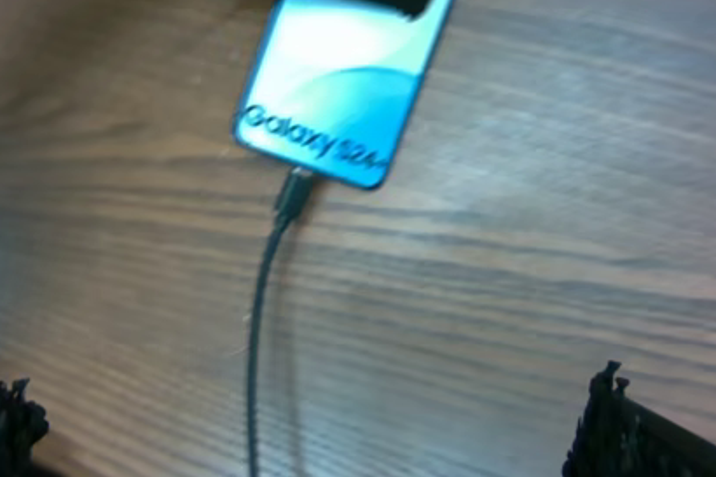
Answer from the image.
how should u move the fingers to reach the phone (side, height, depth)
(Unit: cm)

That's 1.6 centimeters right, 2.8 centimeters up and 19.6 centimeters forward.

